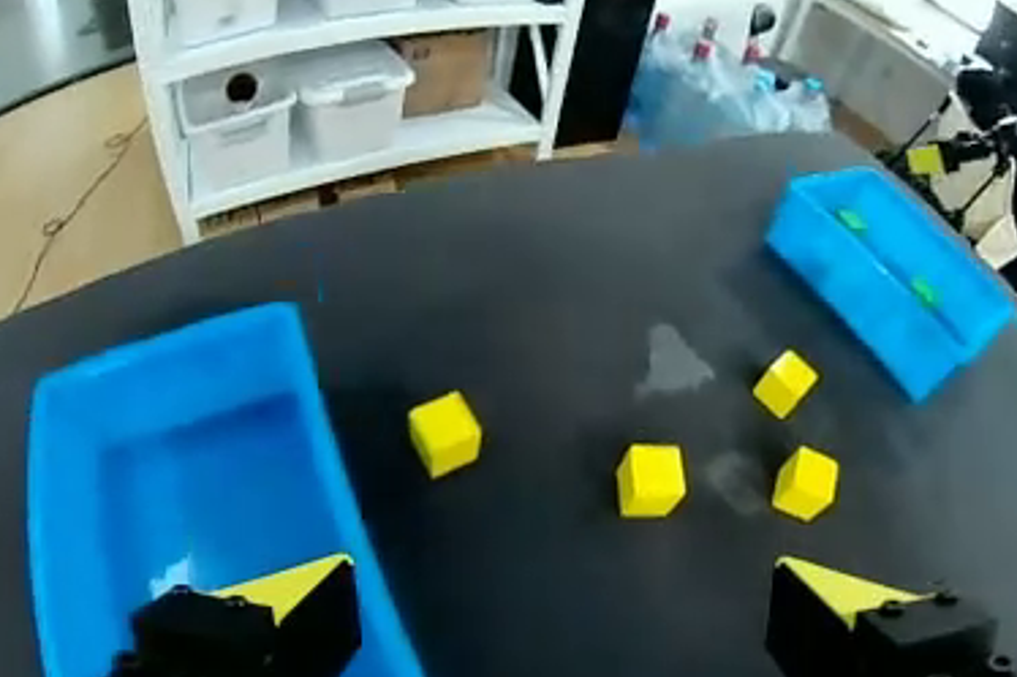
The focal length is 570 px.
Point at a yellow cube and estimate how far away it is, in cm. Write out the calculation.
Pixel: (441, 425)
Opposite edges: (430, 402), (462, 466)
Span in pixels = √((462 − 430)² + (466 − 402)²) = 72 px
Physical span ≈ 4.0 cm
Depth = focal length × physical span / span in pixels = 570 × 4.0 / 72 = 31.7 cm
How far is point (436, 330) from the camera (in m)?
0.388
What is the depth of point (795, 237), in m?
0.496
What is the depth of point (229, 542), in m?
0.263
